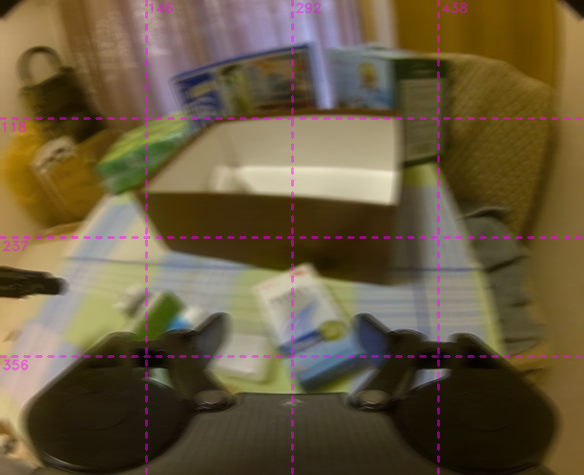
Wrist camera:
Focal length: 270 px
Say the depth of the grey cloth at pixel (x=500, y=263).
Close to 0.508 m.

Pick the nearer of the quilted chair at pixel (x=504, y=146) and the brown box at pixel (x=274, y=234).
Looks like the brown box.

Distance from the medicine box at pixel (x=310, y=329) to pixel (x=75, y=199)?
About 1.480 m.

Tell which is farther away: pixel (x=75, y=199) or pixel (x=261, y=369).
Probably pixel (x=75, y=199).

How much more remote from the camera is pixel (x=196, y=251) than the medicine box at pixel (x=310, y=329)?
About 0.146 m further away.

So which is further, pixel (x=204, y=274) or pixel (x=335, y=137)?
Pixel (x=335, y=137), by depth.

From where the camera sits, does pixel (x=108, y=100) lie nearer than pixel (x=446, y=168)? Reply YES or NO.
NO

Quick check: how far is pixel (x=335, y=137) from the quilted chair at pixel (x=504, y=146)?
That's roughly 0.470 m.

